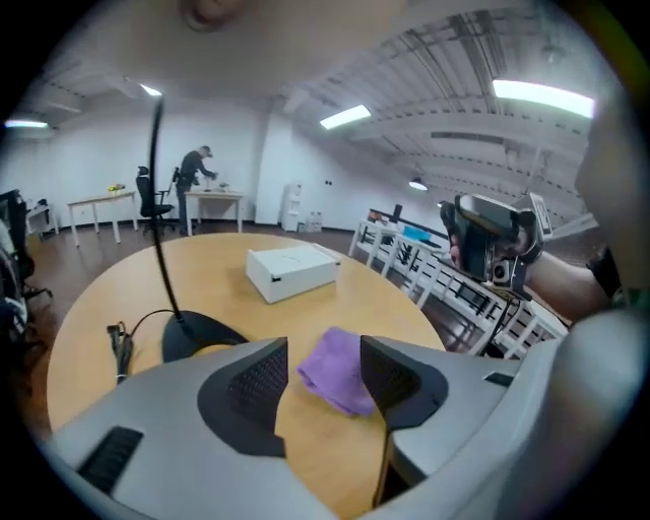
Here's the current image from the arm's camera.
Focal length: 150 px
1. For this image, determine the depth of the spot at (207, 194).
Approx. 1.957 metres.
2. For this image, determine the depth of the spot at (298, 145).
Approx. 2.962 metres.
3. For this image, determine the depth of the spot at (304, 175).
Approx. 3.354 metres.
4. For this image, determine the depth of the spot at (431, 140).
Approx. 2.263 metres.
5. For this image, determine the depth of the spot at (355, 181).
Approx. 4.125 metres.
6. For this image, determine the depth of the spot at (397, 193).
Approx. 5.251 metres.
